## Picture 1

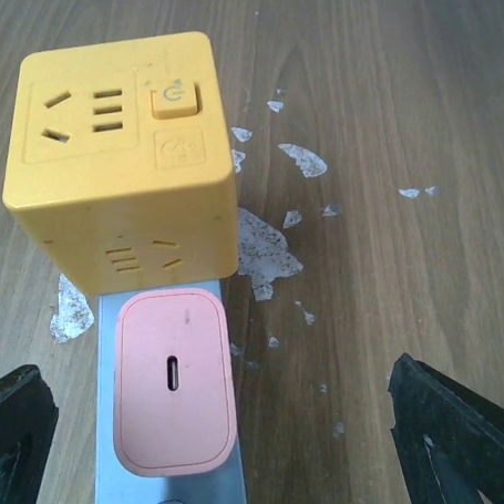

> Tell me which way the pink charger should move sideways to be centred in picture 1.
Right.
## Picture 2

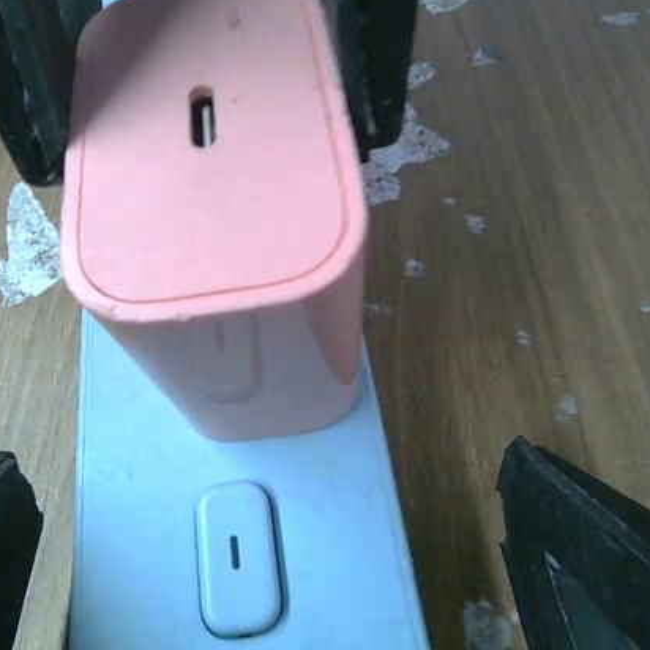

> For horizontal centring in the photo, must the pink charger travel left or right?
Right.
